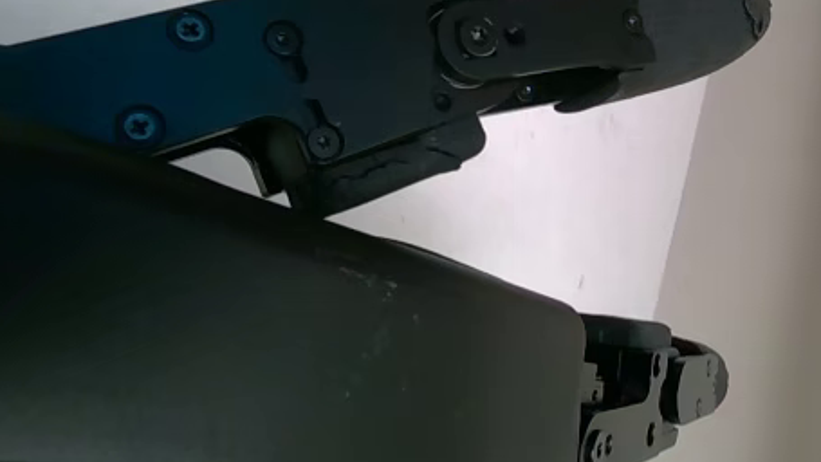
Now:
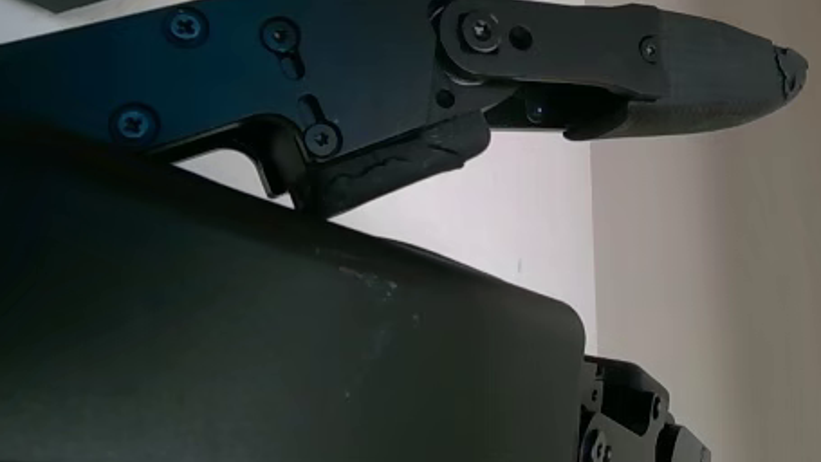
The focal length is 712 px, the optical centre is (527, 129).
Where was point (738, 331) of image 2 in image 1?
[782, 431]
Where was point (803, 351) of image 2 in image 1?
out of view
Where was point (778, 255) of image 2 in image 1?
out of view
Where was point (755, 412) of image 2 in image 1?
out of view
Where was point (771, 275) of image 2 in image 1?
out of view
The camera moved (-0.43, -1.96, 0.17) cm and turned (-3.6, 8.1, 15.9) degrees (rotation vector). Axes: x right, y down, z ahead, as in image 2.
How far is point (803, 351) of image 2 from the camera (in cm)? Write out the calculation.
Same point in image 1: out of view, so can't triangulate
Depth by eye: about 56.8 cm
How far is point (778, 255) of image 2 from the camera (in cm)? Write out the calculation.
Same point in image 1: out of view, so can't triangulate
Depth by eye: about 58.9 cm
